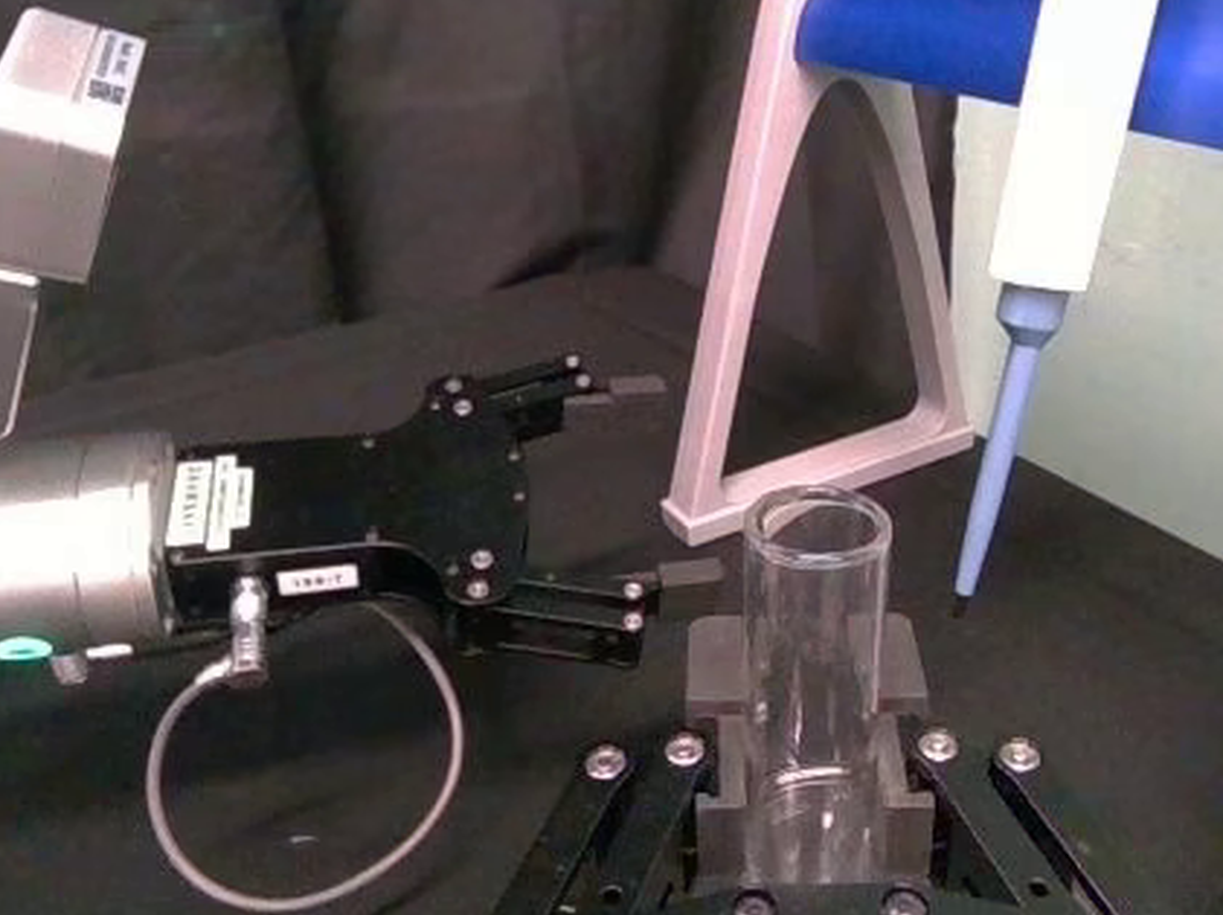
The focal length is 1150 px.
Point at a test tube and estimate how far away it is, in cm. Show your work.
Location: (794, 634)
Endpoints: (750, 686), (875, 686)
Size in the image = 875 - 750 = 125 px
Actual size: about 1.6 cm
Distance from the camera = focal length * actual size / size in the image = 1150 * 1.6 / 125 = 14.7 cm
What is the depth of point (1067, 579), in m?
0.472
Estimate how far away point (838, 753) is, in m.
0.143
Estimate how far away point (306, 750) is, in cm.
38.7
